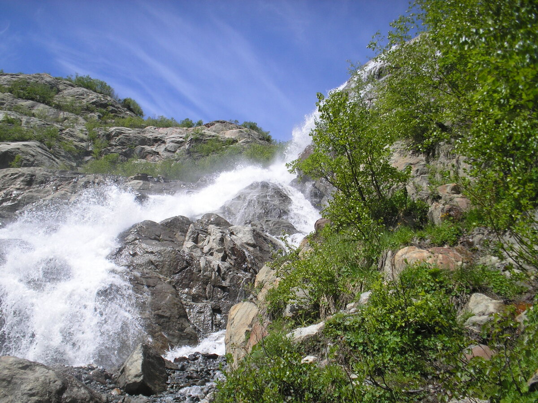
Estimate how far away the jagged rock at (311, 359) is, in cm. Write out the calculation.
Edges: (301, 360), (318, 358)
Actual size ~ 30.2 cm
Size in the image = sqrt((318 - 301)**2 + (360 - 358)**2) = 17 px
Focal length ~ 310 px
Depth = focal length * actual size / size in the image = 310 * 30.2 / 17 = 550.7 cm
